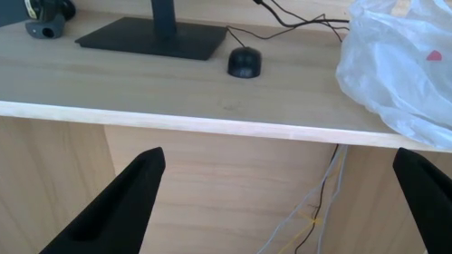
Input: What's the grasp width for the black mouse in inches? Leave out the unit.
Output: 1.9
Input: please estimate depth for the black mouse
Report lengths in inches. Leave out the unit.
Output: 17.4
